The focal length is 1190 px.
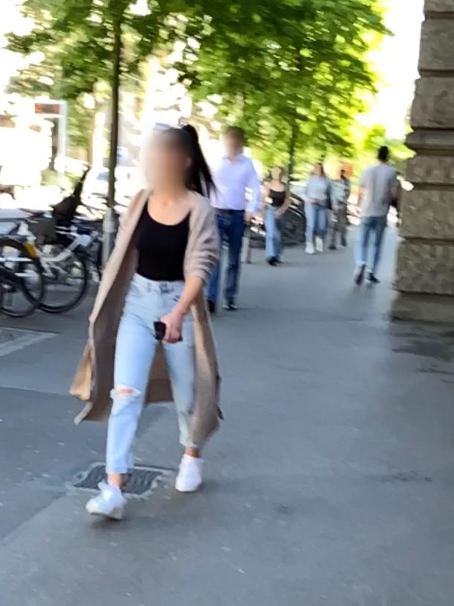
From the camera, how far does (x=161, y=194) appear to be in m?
4.83

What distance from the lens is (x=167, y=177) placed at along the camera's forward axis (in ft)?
15.8

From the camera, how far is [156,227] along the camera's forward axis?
16.0 feet

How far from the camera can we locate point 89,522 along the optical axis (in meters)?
4.73

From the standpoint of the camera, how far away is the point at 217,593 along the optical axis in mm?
3955

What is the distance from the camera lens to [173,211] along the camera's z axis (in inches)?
191

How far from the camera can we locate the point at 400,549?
450cm
